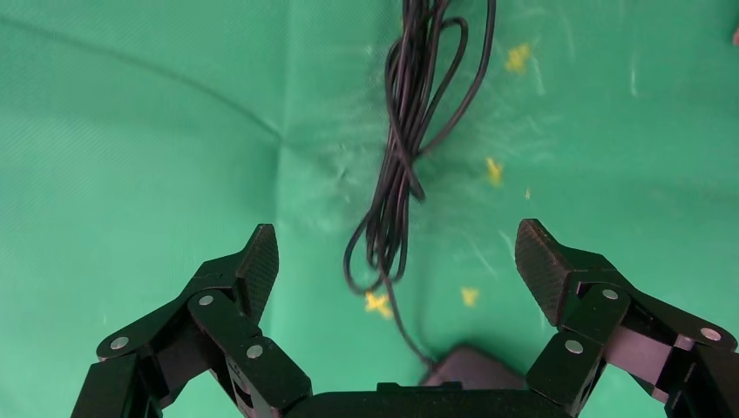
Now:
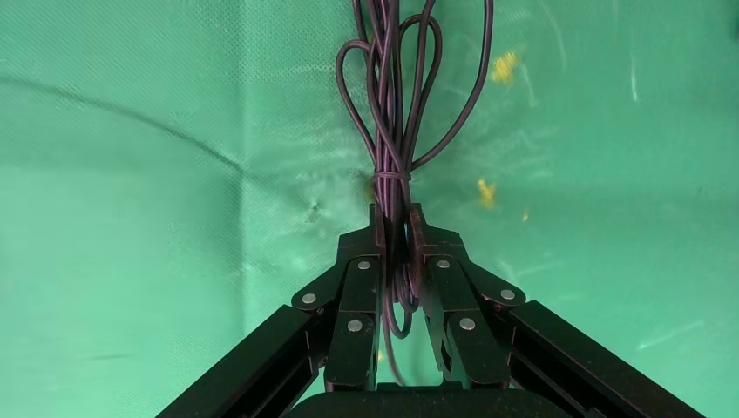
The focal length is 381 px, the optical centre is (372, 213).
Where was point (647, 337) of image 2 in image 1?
hidden
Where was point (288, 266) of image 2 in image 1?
[315, 226]
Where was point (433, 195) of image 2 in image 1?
[446, 170]
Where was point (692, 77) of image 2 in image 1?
[687, 76]
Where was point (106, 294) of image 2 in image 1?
[157, 241]
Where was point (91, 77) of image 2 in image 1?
[157, 47]
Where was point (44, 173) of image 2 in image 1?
[112, 130]
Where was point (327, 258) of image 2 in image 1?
[350, 222]
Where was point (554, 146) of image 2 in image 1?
[558, 132]
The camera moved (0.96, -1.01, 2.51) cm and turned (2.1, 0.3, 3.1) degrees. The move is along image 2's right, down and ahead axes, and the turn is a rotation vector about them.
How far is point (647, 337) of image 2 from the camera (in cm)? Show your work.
Same point in image 1: hidden, so can't triangulate
Depth by eye ≈ 24.4 cm
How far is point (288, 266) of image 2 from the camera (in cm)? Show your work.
Same point in image 1: (315, 226)
Lens distortion: small
With the camera's turn undone = (315, 226) rotated by (-2.1, -0.3, -3.1) degrees = (314, 243)
Disparity in x = 314 - 288 = 26 px
Pixels from centre = 314 - 372 = -58 px
Depth = (focal length × move right - pixels from centre × move ahead) / disparity = (381 × 0.96 - (-58) × 2.51) / 26 = (365.76 - (-145.58)) / 26 = 511.34 / 26 = 19.7 cm
